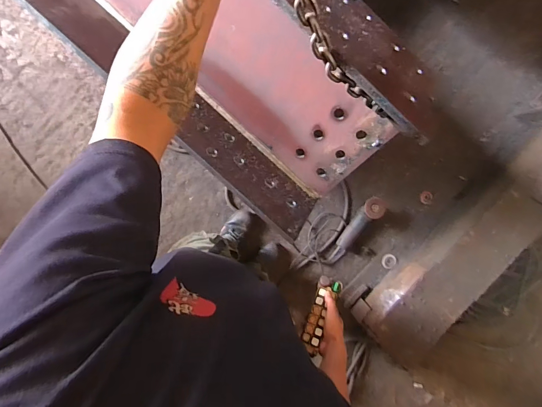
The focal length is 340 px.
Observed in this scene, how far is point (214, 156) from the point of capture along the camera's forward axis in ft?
2.681

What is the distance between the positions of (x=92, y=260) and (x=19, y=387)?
0.080 m

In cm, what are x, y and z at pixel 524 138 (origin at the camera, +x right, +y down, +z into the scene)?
(117.9, -30.4, 160.3)

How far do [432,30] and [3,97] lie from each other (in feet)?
6.221

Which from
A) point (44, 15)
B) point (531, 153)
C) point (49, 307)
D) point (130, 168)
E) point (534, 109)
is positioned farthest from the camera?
point (534, 109)

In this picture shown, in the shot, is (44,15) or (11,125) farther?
(11,125)

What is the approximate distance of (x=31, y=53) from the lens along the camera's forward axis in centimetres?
140.8

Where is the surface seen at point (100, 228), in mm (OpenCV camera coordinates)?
(-121, 18, 245)

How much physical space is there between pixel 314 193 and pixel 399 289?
697 mm

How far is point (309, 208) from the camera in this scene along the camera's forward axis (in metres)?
0.906

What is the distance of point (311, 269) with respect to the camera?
1.553m

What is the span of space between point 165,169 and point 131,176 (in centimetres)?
135.9

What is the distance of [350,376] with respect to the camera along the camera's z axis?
1.558 meters

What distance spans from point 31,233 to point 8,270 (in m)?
0.034

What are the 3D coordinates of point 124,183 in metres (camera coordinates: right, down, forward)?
(-0.120, -0.017, 0.281)

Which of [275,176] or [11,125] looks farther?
[11,125]

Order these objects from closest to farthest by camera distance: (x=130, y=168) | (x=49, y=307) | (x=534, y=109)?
(x=49, y=307), (x=130, y=168), (x=534, y=109)

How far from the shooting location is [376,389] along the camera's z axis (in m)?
1.596

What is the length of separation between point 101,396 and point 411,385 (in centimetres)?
177.6

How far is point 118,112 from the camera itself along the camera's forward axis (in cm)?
32.6

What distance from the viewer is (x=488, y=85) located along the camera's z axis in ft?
5.238

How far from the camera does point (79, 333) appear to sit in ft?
0.634
